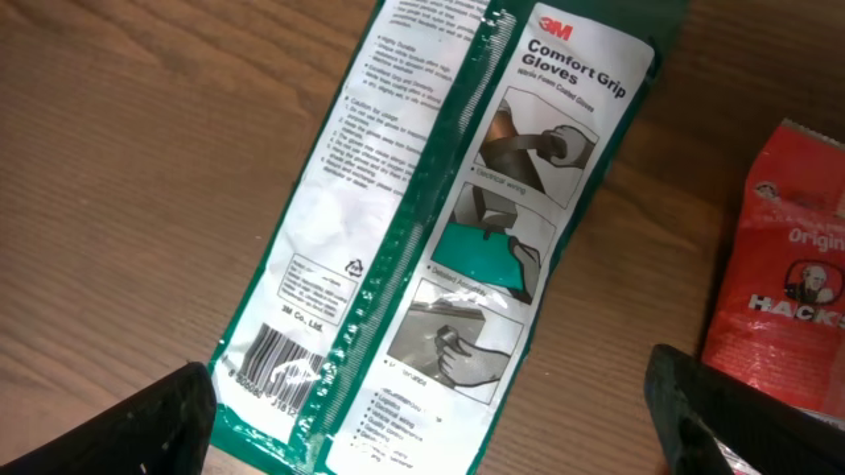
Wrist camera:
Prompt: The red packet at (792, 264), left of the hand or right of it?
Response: right

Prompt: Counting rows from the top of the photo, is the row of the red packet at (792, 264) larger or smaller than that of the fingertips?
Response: smaller

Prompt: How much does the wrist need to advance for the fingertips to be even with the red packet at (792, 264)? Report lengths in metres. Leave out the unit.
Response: 0.072

